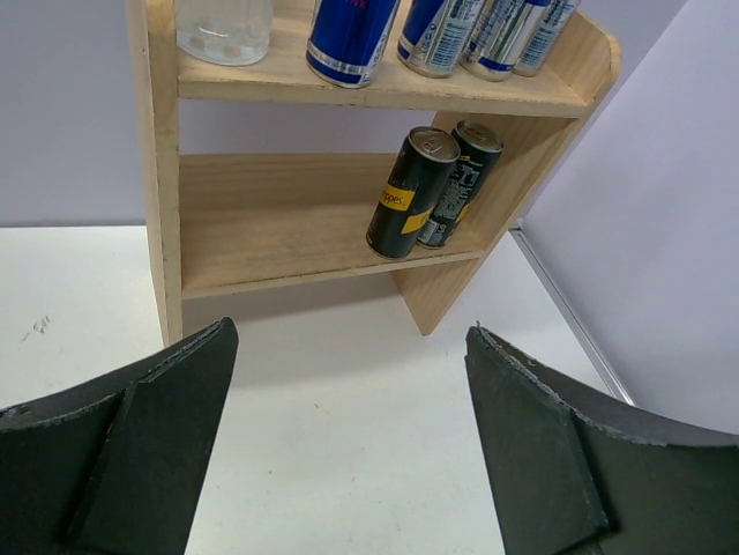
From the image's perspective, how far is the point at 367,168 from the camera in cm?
62.6

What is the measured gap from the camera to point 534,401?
0.090 meters

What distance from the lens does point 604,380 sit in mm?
811

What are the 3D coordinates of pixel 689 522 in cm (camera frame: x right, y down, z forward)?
(3.7, 2.8, 5.2)

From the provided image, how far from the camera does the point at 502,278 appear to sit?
896mm

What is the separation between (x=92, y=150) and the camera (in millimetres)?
604

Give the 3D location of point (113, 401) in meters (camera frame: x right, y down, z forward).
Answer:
(-0.046, 0.022, 0.081)

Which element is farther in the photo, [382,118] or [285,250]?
[382,118]

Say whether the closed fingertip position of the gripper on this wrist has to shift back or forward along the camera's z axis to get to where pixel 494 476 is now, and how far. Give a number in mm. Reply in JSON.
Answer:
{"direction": "back", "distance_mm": 33}

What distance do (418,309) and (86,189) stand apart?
532mm

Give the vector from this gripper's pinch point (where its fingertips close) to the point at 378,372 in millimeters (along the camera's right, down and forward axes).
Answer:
(21, 121, 529)

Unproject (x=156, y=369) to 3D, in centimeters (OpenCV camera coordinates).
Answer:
(-4.7, 2.0, 10.0)

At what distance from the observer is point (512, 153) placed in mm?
525

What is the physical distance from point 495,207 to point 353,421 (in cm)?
34.0

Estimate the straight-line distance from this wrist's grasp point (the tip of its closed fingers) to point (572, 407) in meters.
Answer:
0.081

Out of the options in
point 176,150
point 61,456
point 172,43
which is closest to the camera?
point 61,456

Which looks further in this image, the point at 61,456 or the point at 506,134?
the point at 506,134

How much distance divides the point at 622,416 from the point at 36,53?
648 millimetres

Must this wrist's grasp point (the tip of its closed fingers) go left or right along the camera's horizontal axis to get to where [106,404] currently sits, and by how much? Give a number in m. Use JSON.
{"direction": "left", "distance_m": 0.040}

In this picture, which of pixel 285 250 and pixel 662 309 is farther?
pixel 662 309

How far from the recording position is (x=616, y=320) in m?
0.865

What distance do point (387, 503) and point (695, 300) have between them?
1.944ft

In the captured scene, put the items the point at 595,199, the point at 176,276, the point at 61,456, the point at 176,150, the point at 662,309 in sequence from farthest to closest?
the point at 595,199 > the point at 662,309 > the point at 176,276 > the point at 176,150 > the point at 61,456

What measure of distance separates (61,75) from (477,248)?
1.772 feet

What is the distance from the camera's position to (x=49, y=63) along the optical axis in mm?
506

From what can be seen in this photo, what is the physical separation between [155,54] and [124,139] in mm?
414

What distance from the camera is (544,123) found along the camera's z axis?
0.480 meters
